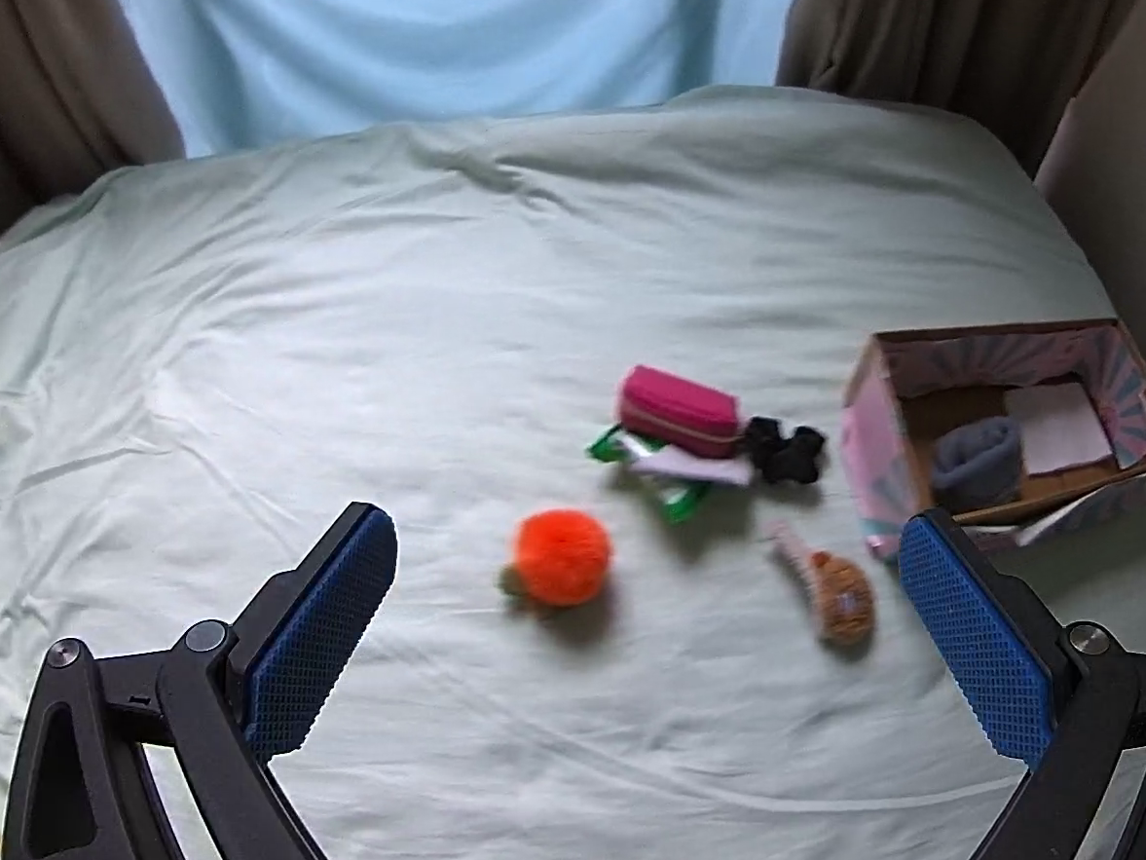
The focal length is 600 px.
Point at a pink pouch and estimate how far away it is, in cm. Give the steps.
Position in the image: (657, 405)
Opposite edges: (621, 391), (740, 434)
Size in the image = sqrt((740 - 621)^2 + (434 - 391)^2) = 127 px
True size: about 10.2 cm
Depth = focal length * true size / size in the image = 600 * 10.2 / 127 = 48.2 cm
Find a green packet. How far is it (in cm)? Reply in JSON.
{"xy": [679, 498], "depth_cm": 44.9}
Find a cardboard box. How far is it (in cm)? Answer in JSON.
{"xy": [917, 383], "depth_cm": 52.1}
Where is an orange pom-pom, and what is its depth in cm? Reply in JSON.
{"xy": [560, 545], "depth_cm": 40.3}
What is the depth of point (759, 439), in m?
0.491
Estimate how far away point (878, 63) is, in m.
0.796
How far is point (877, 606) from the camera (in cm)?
43.5
